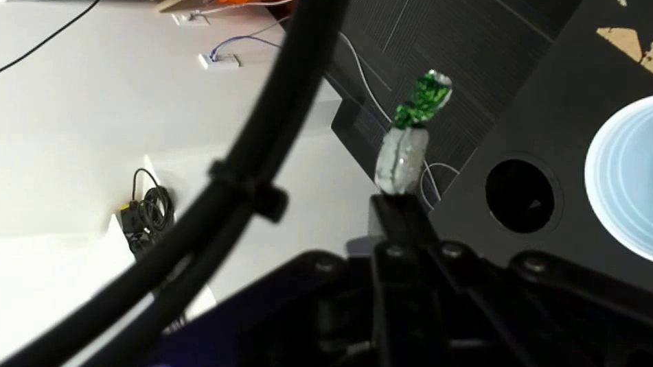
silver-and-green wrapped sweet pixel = (400, 162)
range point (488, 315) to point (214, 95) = 1534 millimeters
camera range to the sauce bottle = sauce bottle not found
